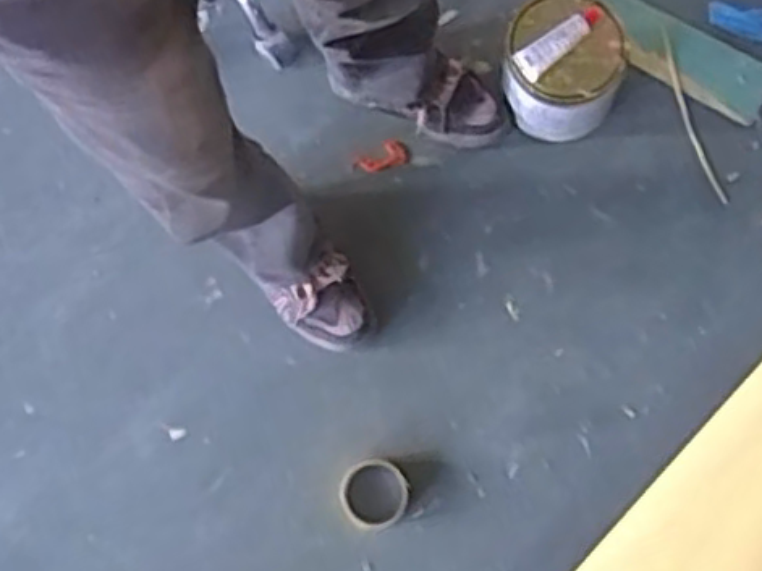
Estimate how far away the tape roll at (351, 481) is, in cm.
129.4
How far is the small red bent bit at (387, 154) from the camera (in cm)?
140.5
